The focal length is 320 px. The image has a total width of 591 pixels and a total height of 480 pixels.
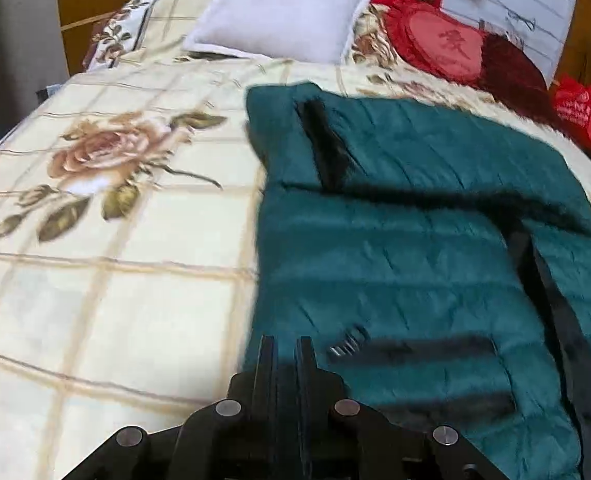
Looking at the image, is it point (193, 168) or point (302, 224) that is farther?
point (193, 168)

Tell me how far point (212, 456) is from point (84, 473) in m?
0.031

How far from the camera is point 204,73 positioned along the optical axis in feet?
1.743

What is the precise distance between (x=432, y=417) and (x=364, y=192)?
165mm

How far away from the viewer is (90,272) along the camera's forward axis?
0.687 feet

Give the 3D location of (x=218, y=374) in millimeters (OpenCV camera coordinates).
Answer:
(-45, 78, 169)

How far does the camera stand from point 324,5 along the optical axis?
65.9cm

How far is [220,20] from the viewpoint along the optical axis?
62.4 cm

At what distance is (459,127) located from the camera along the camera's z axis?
290 millimetres

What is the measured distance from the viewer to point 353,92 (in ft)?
1.726

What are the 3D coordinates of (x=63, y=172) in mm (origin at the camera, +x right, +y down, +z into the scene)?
(-272, -88, 300)

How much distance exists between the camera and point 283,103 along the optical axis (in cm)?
31.4

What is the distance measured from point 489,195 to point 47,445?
0.379 metres

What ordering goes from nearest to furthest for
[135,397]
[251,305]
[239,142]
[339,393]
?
[339,393], [135,397], [251,305], [239,142]

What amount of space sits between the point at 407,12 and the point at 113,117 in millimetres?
1032

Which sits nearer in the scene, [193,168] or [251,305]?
[251,305]

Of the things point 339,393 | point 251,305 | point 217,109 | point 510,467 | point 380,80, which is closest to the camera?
point 339,393

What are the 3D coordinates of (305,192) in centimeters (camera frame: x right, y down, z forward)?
(0.8, -3.7, 24.9)

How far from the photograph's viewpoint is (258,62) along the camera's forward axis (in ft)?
1.989

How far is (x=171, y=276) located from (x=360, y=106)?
222mm

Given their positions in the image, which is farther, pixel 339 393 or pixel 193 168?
pixel 193 168

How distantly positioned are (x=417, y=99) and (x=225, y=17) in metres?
0.486

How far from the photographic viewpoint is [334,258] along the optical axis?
205 millimetres
